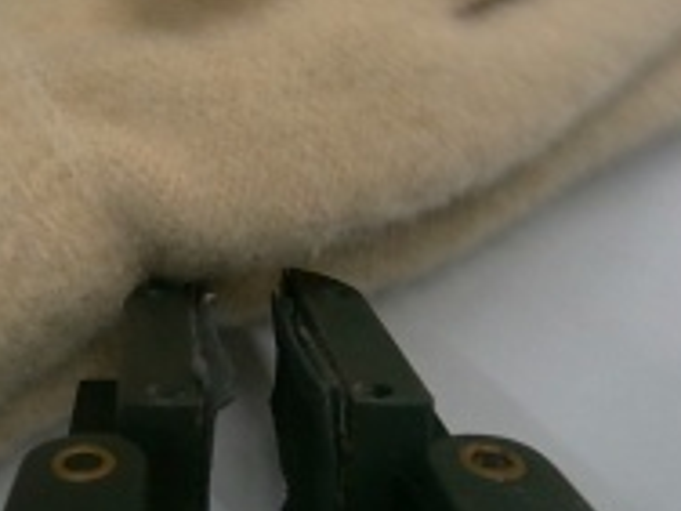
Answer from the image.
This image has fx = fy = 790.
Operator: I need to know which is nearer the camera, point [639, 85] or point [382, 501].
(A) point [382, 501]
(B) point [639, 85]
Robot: (A)
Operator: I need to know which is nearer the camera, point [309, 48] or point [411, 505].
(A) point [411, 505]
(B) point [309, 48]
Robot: (A)
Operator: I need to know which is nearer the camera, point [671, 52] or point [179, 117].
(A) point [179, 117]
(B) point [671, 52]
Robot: (A)
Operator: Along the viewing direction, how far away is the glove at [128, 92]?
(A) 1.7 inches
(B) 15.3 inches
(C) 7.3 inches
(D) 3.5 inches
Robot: (D)
